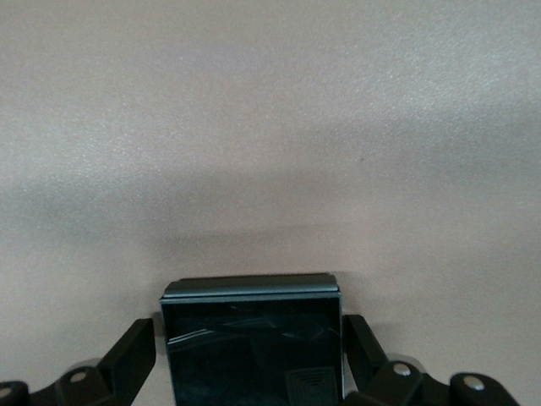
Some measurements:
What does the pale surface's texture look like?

It looks fine-grained with a slight sheen.

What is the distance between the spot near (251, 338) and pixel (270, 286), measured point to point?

2.1cm

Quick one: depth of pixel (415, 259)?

13.6cm

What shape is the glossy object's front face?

Its visible front face is roughly rectangular.

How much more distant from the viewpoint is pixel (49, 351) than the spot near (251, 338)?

2.6cm

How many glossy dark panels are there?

Just one.

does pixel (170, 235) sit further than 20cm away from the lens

no

